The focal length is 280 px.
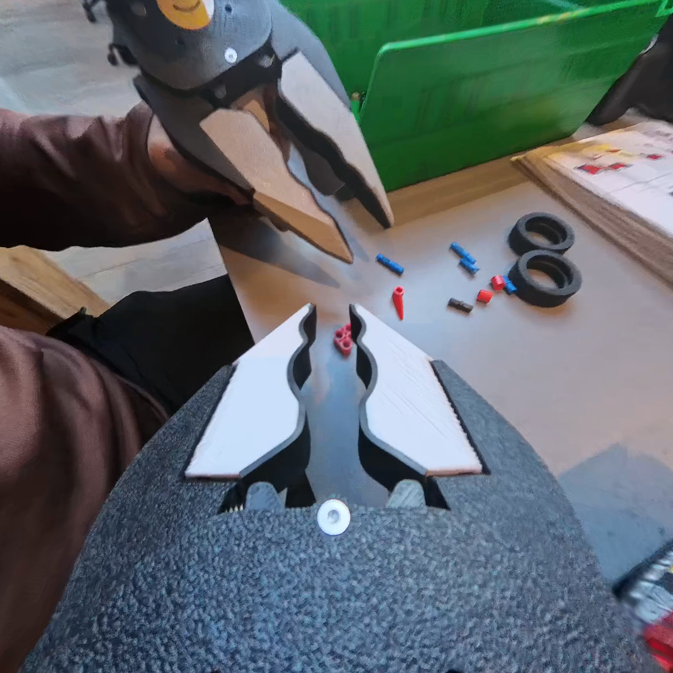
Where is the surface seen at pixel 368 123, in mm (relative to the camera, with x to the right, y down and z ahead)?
(22, -145, 192)

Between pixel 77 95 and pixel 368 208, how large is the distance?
284.8 centimetres

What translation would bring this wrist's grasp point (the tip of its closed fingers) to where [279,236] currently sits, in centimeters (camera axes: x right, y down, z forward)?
(-4.6, -6.8, 7.9)

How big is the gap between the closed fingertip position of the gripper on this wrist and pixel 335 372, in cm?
4.2

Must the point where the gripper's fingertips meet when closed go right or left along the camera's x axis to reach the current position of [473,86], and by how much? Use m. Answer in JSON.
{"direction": "right", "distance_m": 0.098}

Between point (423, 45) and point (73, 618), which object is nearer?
point (73, 618)

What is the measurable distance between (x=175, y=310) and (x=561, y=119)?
0.449m

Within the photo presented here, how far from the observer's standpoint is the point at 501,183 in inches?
10.52

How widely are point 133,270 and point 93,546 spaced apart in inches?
52.07

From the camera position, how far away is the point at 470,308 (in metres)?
0.192

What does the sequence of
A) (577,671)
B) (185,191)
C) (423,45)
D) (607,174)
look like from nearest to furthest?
(577,671) < (423,45) < (185,191) < (607,174)

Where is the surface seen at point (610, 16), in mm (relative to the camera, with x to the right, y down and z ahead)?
(196, -229, 201)

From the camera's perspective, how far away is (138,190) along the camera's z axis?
0.213 meters

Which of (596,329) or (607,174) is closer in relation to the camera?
(596,329)

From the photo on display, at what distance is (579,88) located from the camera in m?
0.251

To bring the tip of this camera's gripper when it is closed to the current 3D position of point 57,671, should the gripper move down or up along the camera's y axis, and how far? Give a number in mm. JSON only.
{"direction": "down", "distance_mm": 59}

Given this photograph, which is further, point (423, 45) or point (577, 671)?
point (423, 45)

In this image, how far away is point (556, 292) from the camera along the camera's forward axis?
0.613ft

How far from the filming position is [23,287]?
0.507 metres

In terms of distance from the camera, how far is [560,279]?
0.204m

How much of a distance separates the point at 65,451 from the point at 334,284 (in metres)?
0.187

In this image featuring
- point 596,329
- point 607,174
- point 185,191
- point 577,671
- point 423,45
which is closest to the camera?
point 577,671

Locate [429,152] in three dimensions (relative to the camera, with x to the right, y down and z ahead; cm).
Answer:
(7.9, -15.6, 23.8)

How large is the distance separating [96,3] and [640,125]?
447.3 centimetres

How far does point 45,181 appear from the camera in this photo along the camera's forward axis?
0.699ft

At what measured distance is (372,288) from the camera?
0.206 meters

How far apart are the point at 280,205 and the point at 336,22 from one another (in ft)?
0.968
